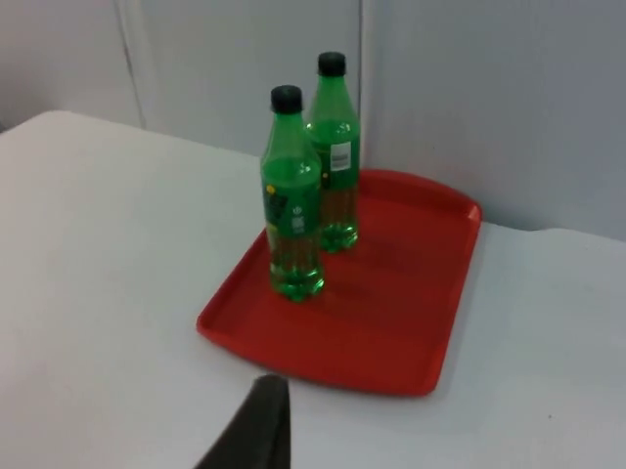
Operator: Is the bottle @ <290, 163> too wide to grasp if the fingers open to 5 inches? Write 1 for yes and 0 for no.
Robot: 0
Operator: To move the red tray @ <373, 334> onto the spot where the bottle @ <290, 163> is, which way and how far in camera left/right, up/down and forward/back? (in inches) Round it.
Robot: 3 to the left, 7 up, 2 back
